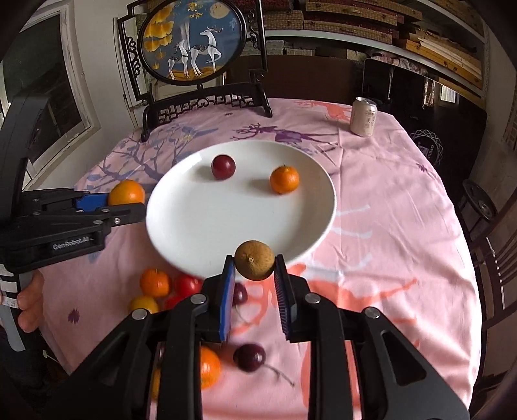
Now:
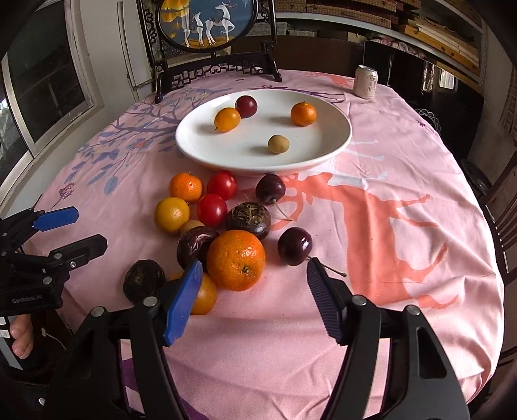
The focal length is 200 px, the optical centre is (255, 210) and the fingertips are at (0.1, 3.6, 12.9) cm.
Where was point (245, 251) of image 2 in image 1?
[199, 369]
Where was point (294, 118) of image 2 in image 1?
[274, 186]
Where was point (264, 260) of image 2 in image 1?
[219, 369]
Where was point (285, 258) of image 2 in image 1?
[239, 368]
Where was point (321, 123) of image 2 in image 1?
[304, 189]
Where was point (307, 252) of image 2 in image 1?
[260, 364]
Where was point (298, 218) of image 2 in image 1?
[260, 323]
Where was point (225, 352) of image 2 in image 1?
out of view
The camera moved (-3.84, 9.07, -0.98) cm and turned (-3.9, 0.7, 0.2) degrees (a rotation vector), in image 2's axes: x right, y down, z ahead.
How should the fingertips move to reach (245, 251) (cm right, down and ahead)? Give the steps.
Same point in image 1: (199, 369)
Lens distortion: too large to triangulate
Depth by eye ~ 13.4 cm
Right of the camera = (x - centre x) * depth / focal length = (245 - 255) * 13.4 / 200 = -0.7 cm
Down from the camera = (y - centre y) * depth / focal length = (251 - 210) * 13.4 / 200 = 2.7 cm
From the fingertips = (right, down, depth) - fingertips = (-0.7, 2.7, 13.4) - (0.1, 3.6, 12.9) = (-0.8, -0.9, 0.5) cm
Between the fingers? maybe
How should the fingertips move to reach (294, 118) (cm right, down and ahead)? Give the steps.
Same point in image 1: (274, 186)
Lens distortion: too large to triangulate
Depth by eye ~ 28.3 cm
Right of the camera ~ 6.1 cm
Down from the camera ~ -14.4 cm
From the fingertips = (right, down, depth) - fingertips = (6.1, -14.4, 28.3) - (0.1, 3.6, 12.9) = (6.0, -18.0, 15.4) cm
Between the fingers? no
